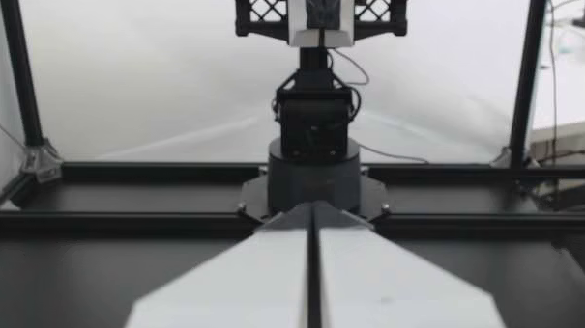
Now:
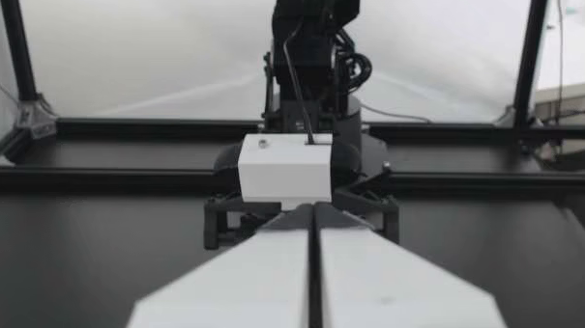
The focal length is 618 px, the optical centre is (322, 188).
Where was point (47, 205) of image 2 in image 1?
[52, 250]
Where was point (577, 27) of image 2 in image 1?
[572, 67]
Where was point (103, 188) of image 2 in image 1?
[107, 232]
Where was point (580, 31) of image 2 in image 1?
[575, 70]
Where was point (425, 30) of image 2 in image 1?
[422, 74]
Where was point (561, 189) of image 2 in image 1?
[558, 229]
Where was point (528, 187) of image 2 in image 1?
[525, 227]
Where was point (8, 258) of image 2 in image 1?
[12, 303]
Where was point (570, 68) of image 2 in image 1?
[565, 108]
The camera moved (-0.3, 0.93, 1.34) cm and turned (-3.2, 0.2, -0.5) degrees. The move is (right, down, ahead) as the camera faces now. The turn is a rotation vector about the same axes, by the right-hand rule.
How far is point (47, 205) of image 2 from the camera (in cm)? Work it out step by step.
Same point in image 1: (52, 250)
Lens distortion: small
Without the rotation = (52, 250) rotated by (3.2, -0.2, 0.5) degrees = (50, 213)
Disparity in y = 213 − 205 = 8 px, too small to triangulate
Depth ≈ 72.6 cm
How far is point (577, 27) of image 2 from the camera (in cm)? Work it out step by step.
Same point in image 1: (572, 67)
Lens distortion: small
Without the rotation = (572, 67) rotated by (3.2, -0.2, 0.5) degrees = (574, 33)
Disparity in y = 33 − 27 = 6 px, too small to triangulate
Depth ≈ 136.5 cm
